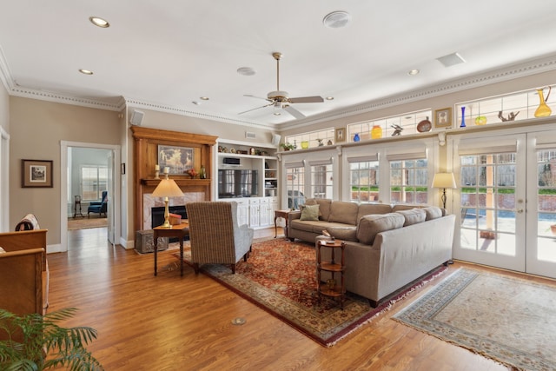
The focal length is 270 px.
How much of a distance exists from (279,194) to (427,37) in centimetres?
531

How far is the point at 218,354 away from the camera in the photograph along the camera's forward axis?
2.05 metres

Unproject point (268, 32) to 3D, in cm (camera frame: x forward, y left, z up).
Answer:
(294, 10, 166)

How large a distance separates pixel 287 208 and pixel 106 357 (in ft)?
18.9

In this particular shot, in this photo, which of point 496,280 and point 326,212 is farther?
point 326,212

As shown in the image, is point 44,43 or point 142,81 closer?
point 44,43

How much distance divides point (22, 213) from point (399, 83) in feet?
22.3

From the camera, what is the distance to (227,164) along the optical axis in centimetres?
690

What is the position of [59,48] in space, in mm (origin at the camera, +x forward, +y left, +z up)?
(3283, 2651, 1665)

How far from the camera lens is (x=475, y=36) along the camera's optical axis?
302cm

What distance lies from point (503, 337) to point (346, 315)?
1267 millimetres

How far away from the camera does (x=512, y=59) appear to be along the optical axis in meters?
3.58

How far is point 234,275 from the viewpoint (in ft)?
12.0

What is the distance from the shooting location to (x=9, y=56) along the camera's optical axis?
3.48 metres

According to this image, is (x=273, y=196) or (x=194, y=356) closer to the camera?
(x=194, y=356)

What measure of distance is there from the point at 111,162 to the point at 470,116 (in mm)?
6779

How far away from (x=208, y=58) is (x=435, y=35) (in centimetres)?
272

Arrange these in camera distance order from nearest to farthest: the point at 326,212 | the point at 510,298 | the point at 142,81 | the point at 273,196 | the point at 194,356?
the point at 194,356
the point at 510,298
the point at 142,81
the point at 326,212
the point at 273,196

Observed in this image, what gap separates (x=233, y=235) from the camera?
3.59 m

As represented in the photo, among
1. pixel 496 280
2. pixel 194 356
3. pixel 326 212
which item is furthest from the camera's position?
pixel 326 212

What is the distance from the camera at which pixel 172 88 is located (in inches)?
186

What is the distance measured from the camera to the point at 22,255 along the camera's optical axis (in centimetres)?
178

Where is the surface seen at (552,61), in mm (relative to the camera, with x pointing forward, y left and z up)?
(3490, -3546, 1602)
